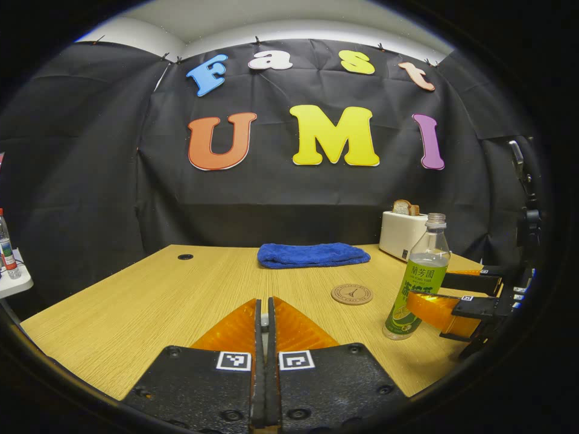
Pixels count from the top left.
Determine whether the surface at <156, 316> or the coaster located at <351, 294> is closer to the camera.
surface at <156, 316>
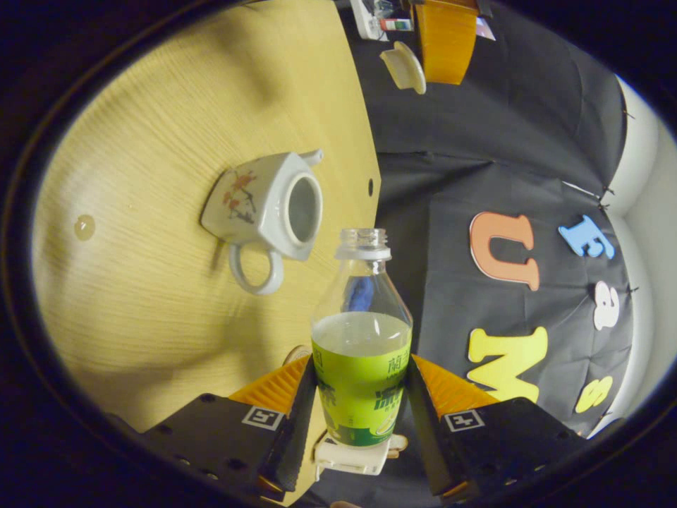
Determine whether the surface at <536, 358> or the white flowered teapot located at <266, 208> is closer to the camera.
white flowered teapot located at <266, 208>
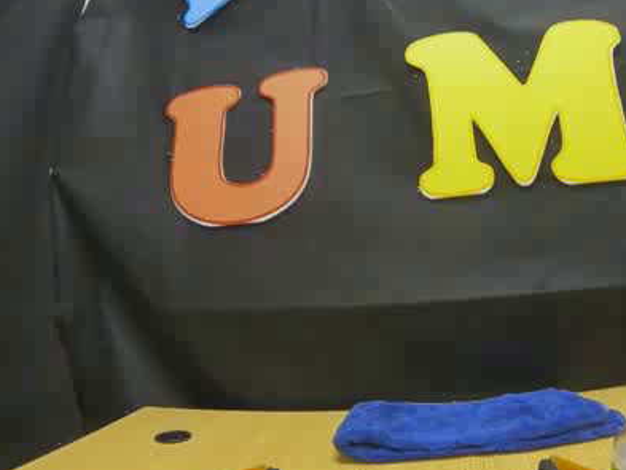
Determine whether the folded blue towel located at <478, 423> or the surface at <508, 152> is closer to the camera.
folded blue towel located at <478, 423>
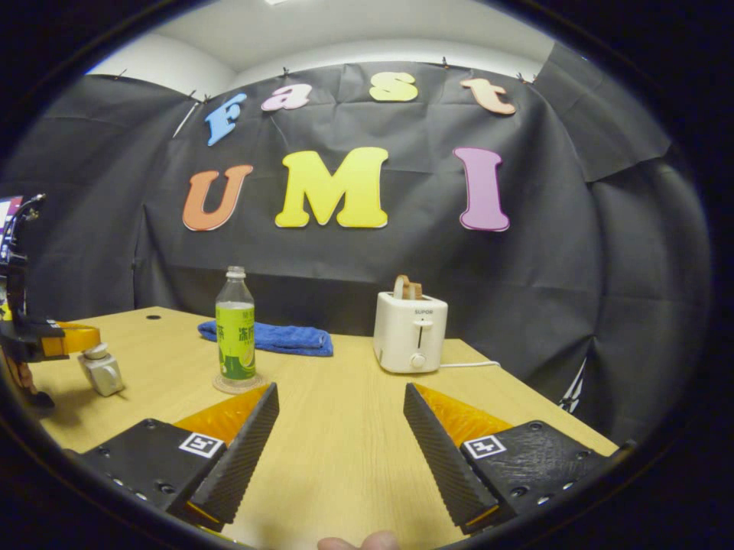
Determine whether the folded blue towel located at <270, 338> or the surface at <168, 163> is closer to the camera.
folded blue towel located at <270, 338>
